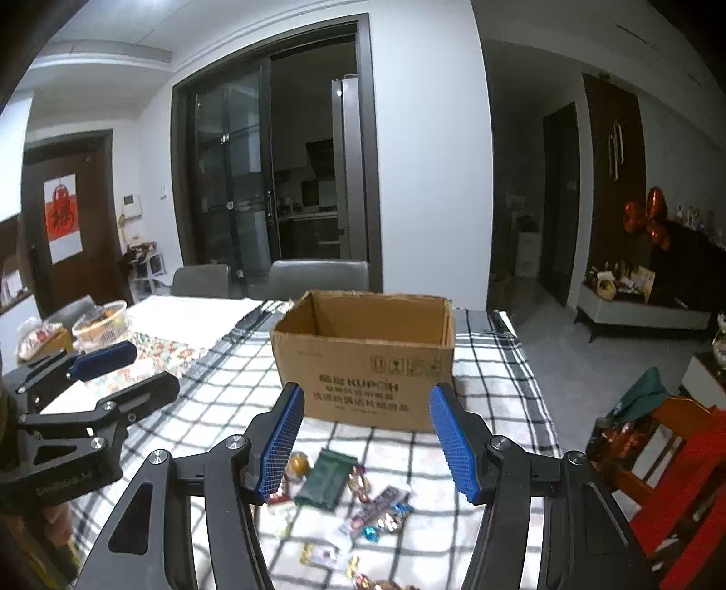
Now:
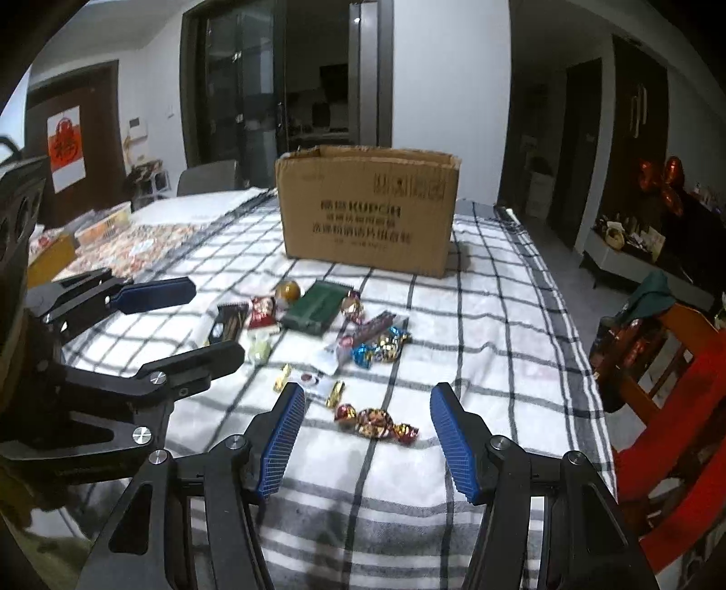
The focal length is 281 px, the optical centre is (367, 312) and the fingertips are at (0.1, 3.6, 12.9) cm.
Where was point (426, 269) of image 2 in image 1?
[424, 429]
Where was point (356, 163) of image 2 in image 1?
[352, 345]
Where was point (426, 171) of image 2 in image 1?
[423, 353]
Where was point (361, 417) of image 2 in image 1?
[374, 587]
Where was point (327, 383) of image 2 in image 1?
[344, 560]
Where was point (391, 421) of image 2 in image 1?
[398, 587]
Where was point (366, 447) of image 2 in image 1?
out of view
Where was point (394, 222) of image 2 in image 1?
[392, 395]
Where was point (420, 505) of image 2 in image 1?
out of view
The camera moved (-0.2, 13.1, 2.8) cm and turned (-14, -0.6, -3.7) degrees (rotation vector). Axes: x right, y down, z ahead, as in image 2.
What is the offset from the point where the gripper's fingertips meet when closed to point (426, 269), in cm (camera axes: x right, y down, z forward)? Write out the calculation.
Same point in image 1: (424, 429)
Lens distortion: too large to triangulate
Depth ≈ 36.0 cm
Right of the camera ≈ 7.8 cm
Down from the camera ≈ -5.6 cm
From the fingertips = (right, down, depth) - fingertips = (7.8, -5.6, 36.0) - (0.1, 3.6, 12.9) = (7.7, -9.2, 23.1) cm
If I closed now, would that point be between the fingertips? no
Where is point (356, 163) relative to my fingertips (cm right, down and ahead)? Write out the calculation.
Same point in image 1: (352, 345)
Lens distortion: too large to triangulate
Depth ≈ 29.1 cm
Right of the camera ≈ -1.3 cm
Down from the camera ≈ -17.2 cm
From the fingertips = (right, down, depth) - fingertips = (-1.3, -17.2, 29.1) - (0.1, 3.6, 12.9) = (-1.4, -20.8, 16.2) cm
If I closed now, would that point be between the fingertips? no
